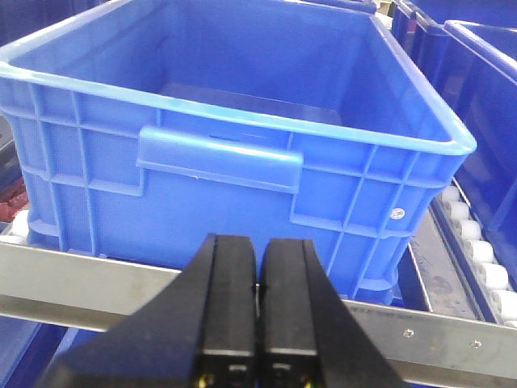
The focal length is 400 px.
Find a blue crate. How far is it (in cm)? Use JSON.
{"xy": [226, 129], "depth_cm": 25.6}
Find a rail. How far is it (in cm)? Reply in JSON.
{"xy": [452, 331], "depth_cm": 32.6}
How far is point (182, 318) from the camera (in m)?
0.08
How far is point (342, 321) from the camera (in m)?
0.08
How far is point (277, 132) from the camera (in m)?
0.25
